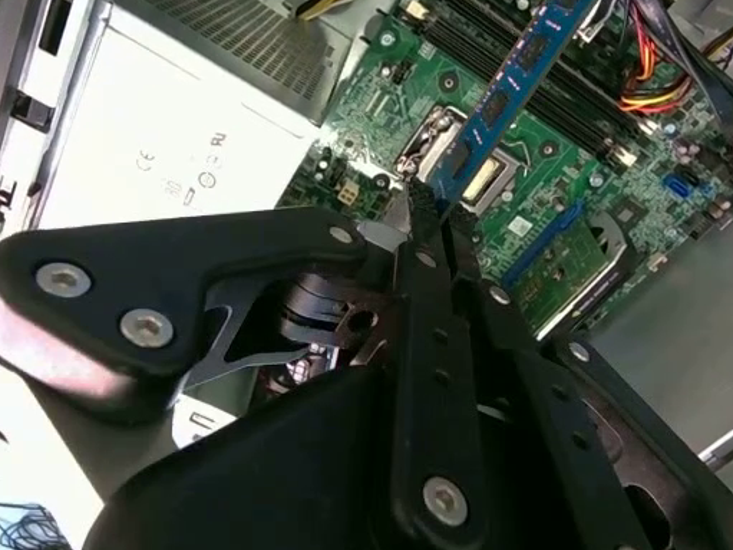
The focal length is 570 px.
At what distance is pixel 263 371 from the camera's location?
283 mm

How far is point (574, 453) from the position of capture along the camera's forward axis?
0.080 m

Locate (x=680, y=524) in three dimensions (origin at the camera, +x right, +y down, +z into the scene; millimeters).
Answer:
(50, 40, 89)

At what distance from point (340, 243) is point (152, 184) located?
0.424 feet

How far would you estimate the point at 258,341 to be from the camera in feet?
0.354

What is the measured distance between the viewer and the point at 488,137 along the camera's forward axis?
155mm

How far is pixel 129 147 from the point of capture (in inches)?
8.18

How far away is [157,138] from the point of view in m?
0.205

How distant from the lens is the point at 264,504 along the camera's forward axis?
61 mm

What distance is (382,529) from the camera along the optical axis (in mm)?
62

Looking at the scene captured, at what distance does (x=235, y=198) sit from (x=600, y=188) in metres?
0.241

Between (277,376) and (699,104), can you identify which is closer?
(277,376)

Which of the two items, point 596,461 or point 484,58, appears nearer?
point 596,461

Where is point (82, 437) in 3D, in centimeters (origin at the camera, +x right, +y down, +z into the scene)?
(-3.4, 1.9, 6.9)

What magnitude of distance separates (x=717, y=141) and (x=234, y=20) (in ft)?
0.929

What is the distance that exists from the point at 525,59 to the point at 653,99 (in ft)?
0.461

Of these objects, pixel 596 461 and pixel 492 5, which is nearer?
pixel 596 461

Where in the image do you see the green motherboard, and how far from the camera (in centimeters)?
(392,109), 33.7 centimeters
